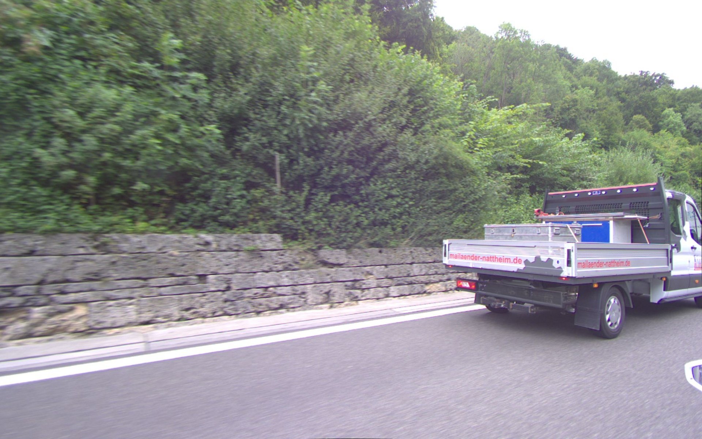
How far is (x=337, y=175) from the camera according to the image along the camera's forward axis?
754 centimetres

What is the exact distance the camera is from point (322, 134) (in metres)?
7.67

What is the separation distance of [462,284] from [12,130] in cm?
668

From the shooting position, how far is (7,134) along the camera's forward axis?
509 cm

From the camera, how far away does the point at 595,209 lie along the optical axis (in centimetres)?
521

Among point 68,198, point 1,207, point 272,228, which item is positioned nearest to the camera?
point 1,207

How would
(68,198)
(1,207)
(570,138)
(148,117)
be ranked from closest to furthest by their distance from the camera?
(1,207), (68,198), (148,117), (570,138)

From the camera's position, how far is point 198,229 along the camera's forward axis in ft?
19.5

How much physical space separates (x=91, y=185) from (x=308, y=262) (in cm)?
367

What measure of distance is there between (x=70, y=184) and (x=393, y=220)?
6014mm

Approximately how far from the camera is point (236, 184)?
20.8ft

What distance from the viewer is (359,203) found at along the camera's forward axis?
7.89 m

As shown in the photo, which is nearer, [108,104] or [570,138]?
[108,104]

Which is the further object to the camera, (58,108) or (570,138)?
(570,138)

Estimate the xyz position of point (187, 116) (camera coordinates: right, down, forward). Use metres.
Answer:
(-2.95, -1.81, 6.41)

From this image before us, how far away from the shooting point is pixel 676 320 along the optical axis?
5729 mm

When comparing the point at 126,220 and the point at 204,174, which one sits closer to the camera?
the point at 126,220

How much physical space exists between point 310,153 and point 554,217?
4.49 metres

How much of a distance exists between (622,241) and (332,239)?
16.0 ft

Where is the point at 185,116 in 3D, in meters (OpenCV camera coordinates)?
(-3.00, -1.81, 6.41)

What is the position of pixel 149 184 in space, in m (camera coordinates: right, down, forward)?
(-3.45, -0.61, 6.08)

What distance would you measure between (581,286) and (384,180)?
4257 millimetres

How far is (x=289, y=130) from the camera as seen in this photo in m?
7.23
